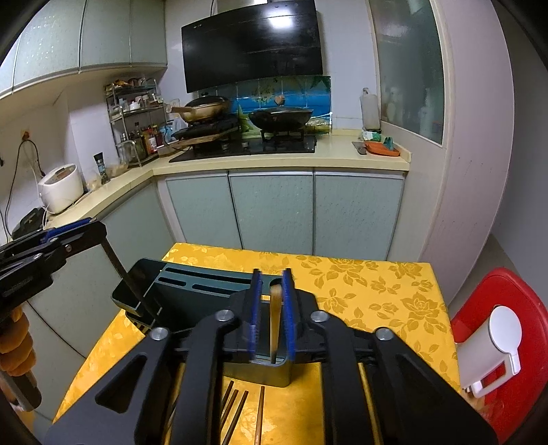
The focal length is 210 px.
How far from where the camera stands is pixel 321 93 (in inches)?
42.05

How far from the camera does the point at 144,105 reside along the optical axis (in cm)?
104.0

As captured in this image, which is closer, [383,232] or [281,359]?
[281,359]

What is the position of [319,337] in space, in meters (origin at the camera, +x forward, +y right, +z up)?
(0.065, 0.017, -0.039)

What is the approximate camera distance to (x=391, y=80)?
73.8cm

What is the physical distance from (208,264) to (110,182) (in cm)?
89.4

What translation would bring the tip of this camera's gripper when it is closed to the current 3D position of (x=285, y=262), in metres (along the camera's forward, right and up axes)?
(0.323, 0.027, -0.046)

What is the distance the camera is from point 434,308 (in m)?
0.289

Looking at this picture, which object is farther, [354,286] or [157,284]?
[354,286]

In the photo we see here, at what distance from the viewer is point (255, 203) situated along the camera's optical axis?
36.75 inches

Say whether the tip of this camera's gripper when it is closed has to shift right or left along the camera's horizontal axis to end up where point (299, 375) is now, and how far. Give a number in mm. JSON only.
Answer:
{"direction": "right", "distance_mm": 38}

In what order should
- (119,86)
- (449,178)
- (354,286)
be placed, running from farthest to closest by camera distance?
(119,86), (449,178), (354,286)

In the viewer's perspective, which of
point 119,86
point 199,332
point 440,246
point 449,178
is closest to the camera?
point 199,332

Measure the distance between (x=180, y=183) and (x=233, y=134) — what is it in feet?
1.761

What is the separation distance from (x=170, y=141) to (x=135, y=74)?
59.0cm

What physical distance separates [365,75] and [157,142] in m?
1.382

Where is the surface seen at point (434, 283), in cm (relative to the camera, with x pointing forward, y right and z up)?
(33.7, 34.4, -12.4)

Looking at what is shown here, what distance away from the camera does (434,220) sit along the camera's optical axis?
0.510 metres

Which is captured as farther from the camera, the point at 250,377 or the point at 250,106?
the point at 250,106

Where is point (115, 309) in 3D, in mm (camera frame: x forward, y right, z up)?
(708, -717, -386)

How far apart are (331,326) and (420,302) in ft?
1.232

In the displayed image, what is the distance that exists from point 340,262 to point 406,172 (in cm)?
55.4

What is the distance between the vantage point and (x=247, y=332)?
6.6 cm

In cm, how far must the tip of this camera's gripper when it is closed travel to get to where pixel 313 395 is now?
22.3

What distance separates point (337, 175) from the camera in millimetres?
781

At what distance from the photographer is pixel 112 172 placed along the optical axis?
37.31 inches

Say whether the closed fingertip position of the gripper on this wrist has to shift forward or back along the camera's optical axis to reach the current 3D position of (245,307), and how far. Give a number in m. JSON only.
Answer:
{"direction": "back", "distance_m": 0.050}
